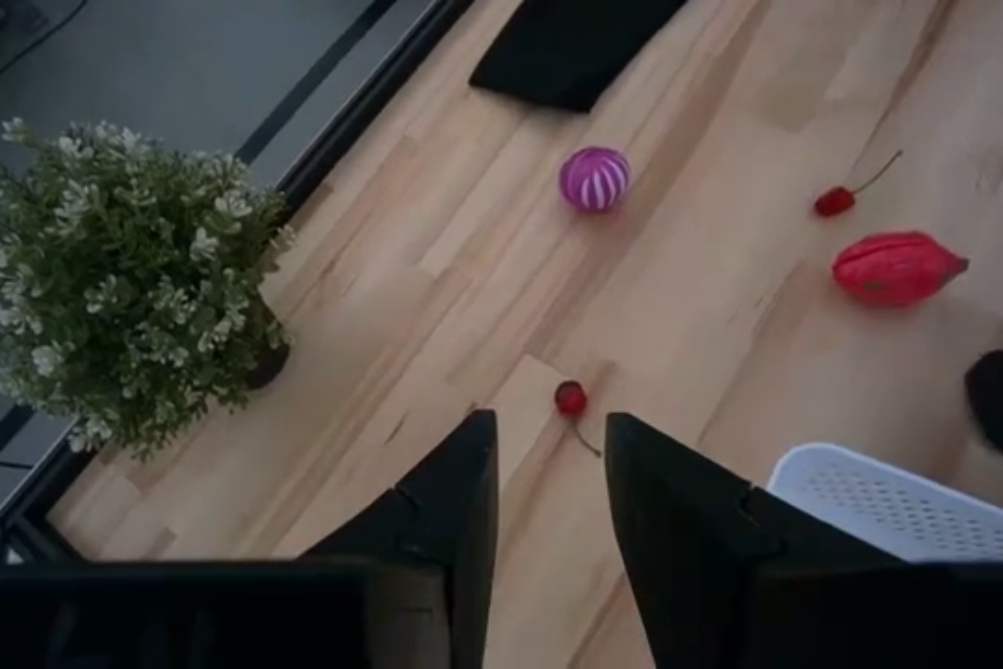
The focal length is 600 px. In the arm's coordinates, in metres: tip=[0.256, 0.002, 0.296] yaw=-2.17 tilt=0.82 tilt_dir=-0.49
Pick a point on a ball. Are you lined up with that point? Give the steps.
Ball: at (593, 175)
Where the gripper would land, going straight down: (571, 582)
Gap right in the picture ≈ 0.032 m
Gap up in the picture ≈ 0.275 m
Picture right, in the arm's axes = (cos(yaw), sin(yaw)) = (cos(-2.17), sin(-2.17)) = (-0.564, -0.826)
Picture up, in the arm's axes = (-sin(yaw), cos(yaw)) = (0.826, -0.564)
Move = gap right * picture right + gap up * picture up = 0.032 * (-0.564, -0.826) + 0.275 * (0.826, -0.564) = (0.209, -0.182) m
New position = tip + move = (0.256, 0.002) + (0.209, -0.182) = (0.465, -0.180) m
Distance to move = sqrt(0.209^2 + (-0.182)^2) = 0.277 m
Lined up (within 0.02 m)? 0.277 >= 0.02, so no
